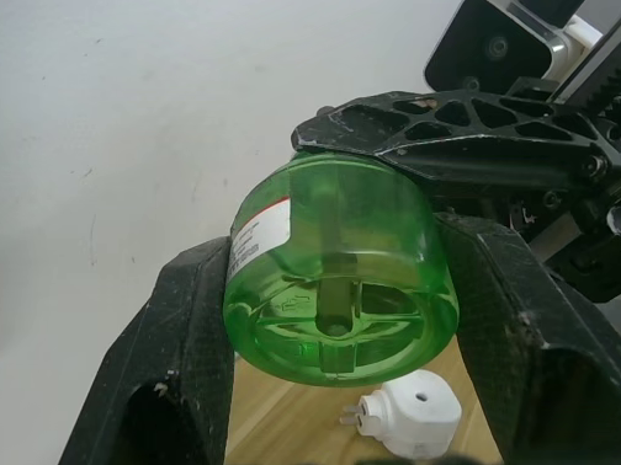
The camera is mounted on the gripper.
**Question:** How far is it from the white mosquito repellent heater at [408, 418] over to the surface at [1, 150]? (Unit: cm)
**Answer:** Roughly 28.5 centimeters

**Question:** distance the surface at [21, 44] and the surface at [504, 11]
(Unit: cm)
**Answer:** Roughly 17.5 centimeters

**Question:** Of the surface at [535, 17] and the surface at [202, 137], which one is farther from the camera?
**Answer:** The surface at [202, 137]

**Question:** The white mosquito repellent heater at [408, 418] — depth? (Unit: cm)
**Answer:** Roughly 33.4 centimeters

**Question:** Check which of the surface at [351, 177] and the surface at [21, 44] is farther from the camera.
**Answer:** The surface at [21, 44]

